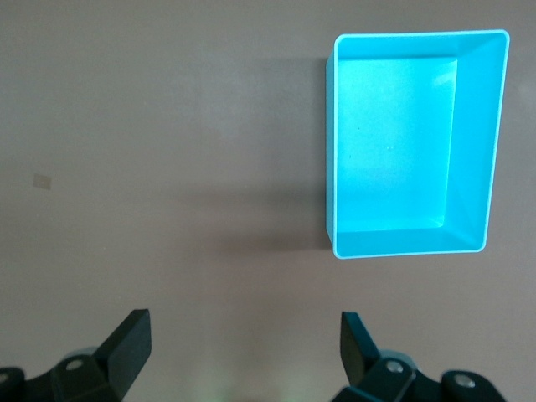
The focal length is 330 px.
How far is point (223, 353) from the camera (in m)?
0.64
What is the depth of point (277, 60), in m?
0.53
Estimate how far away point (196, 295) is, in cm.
61.3
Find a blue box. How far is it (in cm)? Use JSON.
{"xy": [414, 141], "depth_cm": 56.4}
